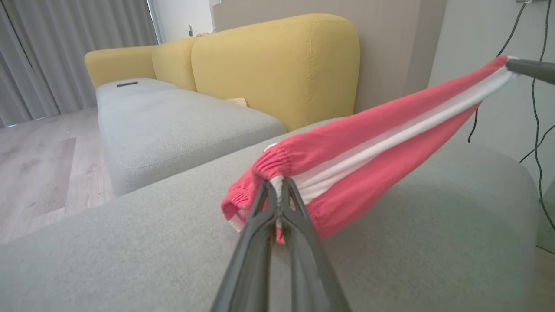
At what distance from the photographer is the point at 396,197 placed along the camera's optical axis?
0.999 ft

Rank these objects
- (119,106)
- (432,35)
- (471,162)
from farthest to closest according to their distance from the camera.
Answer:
(119,106) → (432,35) → (471,162)

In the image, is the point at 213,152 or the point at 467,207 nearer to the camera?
the point at 467,207

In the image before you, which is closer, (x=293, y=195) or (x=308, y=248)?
(x=308, y=248)

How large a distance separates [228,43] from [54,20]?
3.02 metres

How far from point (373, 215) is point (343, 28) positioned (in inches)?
27.89

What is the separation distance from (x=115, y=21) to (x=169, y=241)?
3827 mm

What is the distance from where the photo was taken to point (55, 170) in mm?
1265

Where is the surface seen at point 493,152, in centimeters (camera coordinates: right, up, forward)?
(47.2, 2.8, 44.1)

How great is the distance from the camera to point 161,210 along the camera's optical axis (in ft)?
0.98

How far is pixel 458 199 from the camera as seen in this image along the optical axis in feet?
1.00

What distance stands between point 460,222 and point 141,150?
69.7 cm

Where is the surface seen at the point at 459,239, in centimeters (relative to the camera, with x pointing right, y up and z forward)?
(22.1, -9.1, 24.8)

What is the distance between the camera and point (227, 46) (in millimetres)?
1047

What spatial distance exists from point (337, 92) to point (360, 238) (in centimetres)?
67.3

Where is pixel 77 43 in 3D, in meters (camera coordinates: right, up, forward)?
(-2.570, 1.569, 2.568)

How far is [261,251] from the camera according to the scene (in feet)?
0.22

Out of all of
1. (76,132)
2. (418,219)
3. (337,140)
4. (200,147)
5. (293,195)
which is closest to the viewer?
(293,195)

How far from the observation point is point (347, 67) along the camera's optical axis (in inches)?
30.99

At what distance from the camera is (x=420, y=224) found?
0.870 ft

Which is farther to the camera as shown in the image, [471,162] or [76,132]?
[76,132]

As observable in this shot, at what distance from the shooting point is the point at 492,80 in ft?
0.61

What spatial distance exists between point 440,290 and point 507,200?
0.24 m
